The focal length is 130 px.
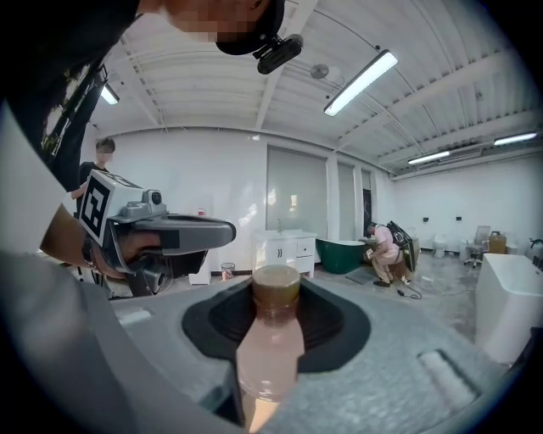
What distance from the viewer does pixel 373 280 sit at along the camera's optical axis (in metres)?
1.856

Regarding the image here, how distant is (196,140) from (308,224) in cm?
311.1

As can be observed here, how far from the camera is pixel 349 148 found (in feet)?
9.830

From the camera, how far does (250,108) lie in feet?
6.497

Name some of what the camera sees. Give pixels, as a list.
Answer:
- brown cap [277, 286]

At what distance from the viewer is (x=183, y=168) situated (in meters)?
2.147

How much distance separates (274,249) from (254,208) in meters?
0.924

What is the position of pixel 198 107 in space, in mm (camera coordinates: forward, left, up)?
(1785, 1388, 1983)

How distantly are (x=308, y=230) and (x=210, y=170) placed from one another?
2515 millimetres

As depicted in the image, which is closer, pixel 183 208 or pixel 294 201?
pixel 183 208

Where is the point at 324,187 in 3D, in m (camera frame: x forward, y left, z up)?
(3.183, -1.360, 0.666)

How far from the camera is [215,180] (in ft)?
7.615

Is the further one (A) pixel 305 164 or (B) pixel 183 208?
(A) pixel 305 164

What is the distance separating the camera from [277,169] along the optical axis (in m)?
2.816

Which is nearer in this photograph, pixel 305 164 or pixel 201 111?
pixel 201 111

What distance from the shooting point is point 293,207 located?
9.515 feet

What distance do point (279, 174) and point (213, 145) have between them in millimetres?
1546

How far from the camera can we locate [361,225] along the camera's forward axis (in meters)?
3.307
